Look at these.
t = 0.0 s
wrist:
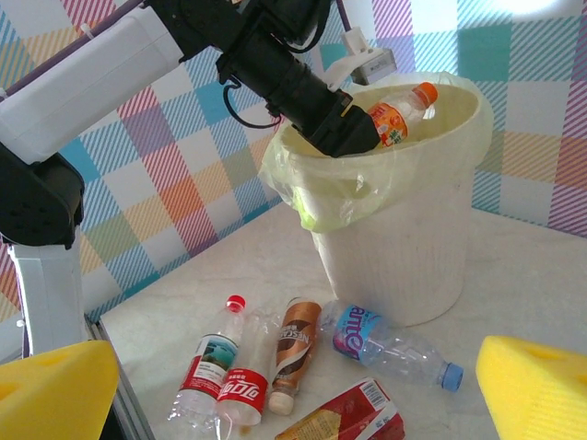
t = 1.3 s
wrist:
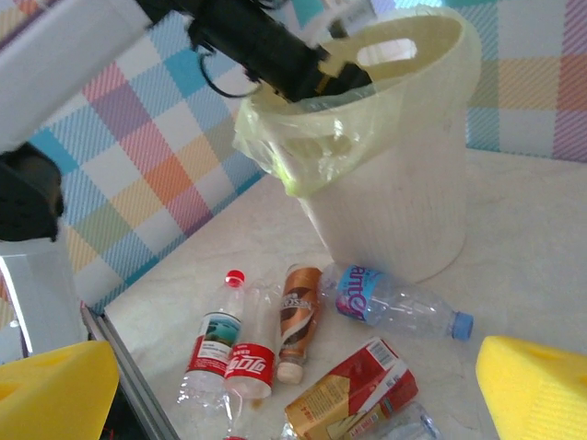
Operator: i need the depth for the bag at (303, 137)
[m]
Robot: Seen from the camera, the bag at (303, 137) lies at a depth of 0.364 metres.
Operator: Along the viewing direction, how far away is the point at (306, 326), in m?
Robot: The camera is separated from the point at (306, 326) by 0.489 metres.
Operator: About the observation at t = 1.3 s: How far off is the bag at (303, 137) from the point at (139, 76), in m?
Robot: Going straight from the point at (139, 76) to the bag at (303, 137) covers 0.528 metres.
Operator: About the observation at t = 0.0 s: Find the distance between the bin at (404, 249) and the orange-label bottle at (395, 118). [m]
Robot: The actual distance between the bin at (404, 249) and the orange-label bottle at (395, 118) is close to 0.160 metres.
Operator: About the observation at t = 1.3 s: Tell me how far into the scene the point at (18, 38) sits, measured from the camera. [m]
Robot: Judging by eye, the point at (18, 38) is 0.288 metres from the camera.
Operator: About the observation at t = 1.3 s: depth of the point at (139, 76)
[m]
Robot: The image puts the point at (139, 76) at a depth of 0.726 metres.
